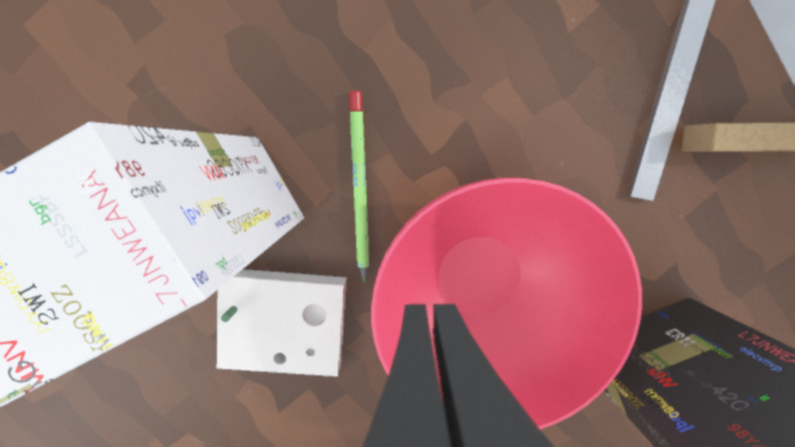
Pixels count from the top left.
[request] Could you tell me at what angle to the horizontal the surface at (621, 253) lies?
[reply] roughly 86 deg
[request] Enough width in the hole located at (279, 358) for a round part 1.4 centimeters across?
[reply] no
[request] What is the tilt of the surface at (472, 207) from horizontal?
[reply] roughly 44 deg
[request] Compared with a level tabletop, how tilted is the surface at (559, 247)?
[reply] roughly 45 deg
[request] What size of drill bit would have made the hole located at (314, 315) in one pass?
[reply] roughly 1.6 centimeters
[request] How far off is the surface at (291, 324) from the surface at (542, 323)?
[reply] roughly 17.2 centimeters
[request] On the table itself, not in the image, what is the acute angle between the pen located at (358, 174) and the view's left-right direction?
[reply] roughly 88 deg
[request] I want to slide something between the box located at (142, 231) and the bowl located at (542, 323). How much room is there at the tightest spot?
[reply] roughly 5.5 centimeters
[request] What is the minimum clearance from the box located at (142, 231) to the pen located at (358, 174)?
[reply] roughly 3.5 centimeters
